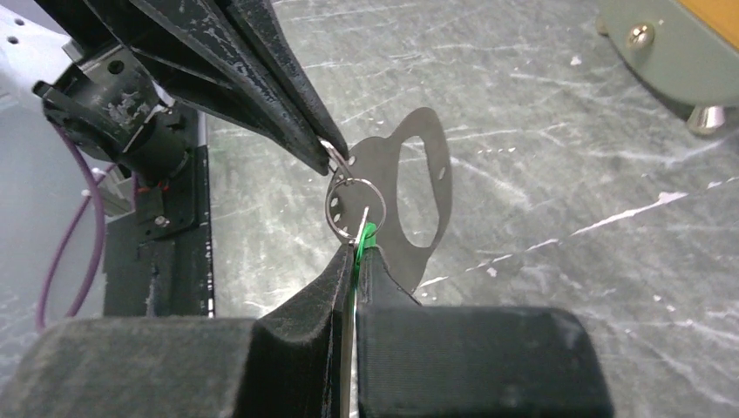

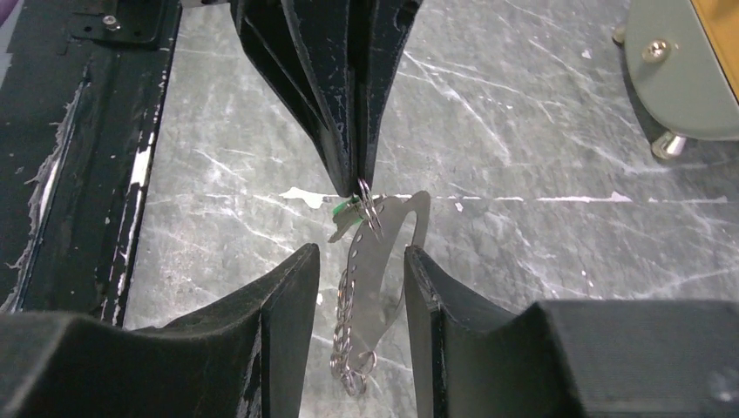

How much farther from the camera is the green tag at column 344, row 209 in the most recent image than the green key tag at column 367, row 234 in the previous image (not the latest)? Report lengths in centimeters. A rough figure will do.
4
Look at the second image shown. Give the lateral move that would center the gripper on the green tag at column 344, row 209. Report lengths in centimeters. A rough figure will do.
left by 1
